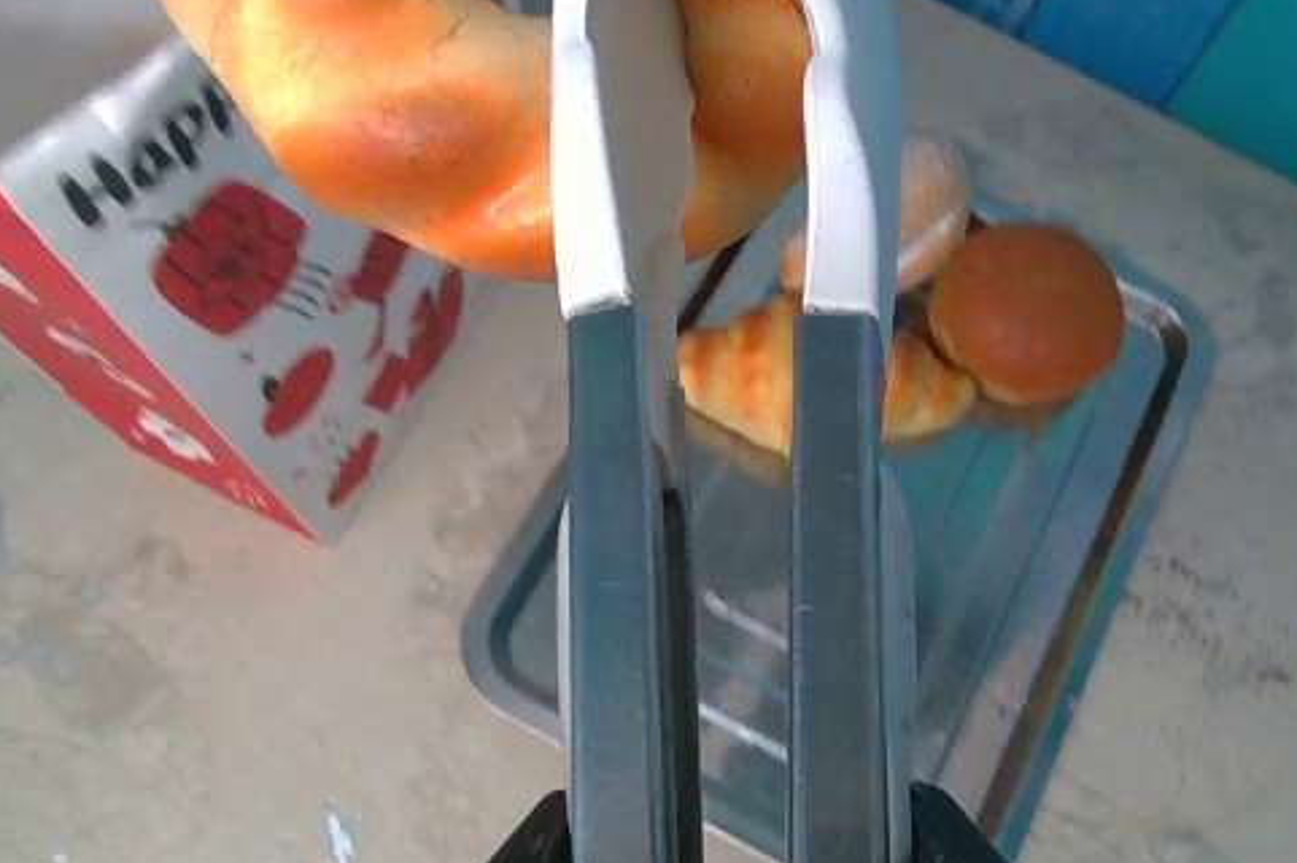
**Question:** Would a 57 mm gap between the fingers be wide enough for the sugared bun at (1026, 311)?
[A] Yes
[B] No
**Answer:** B

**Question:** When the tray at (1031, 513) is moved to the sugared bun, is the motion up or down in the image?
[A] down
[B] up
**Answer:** B

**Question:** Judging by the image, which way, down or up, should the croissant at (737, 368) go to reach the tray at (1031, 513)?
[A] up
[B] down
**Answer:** B

